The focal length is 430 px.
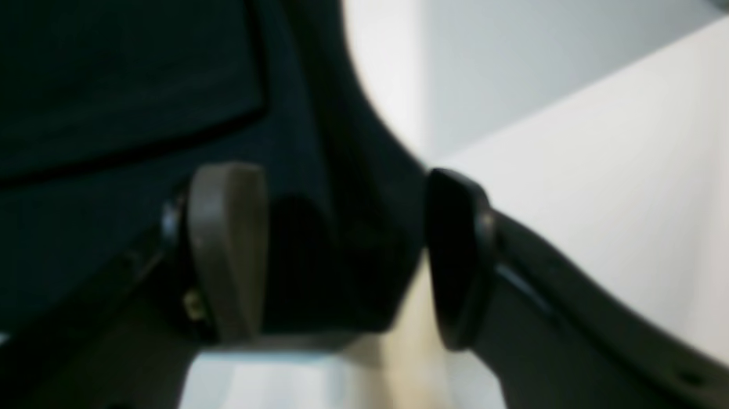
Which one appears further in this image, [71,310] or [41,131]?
[41,131]

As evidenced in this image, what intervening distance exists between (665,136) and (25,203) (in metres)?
0.235

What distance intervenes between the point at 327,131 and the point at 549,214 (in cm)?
9.0

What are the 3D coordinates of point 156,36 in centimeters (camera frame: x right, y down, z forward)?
(-7.6, -6.1, 15.7)

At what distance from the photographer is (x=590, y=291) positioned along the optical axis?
2.72 inches

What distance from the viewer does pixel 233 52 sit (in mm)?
156

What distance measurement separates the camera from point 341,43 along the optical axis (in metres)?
0.167

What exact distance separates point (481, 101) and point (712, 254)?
109mm

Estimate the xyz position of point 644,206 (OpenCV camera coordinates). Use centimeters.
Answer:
(10.9, 0.1, 17.3)

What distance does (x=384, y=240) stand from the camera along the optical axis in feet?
0.444

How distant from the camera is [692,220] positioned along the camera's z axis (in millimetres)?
175

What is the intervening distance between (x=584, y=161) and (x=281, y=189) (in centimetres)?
11.9

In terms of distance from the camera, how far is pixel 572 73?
181 mm

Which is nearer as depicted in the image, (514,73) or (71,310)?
(71,310)

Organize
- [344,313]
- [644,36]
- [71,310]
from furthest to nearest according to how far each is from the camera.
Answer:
[644,36]
[344,313]
[71,310]

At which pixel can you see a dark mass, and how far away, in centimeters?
[37, 104], 14.6 centimeters

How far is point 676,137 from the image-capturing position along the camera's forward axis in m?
0.182

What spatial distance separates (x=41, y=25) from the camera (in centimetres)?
15.2
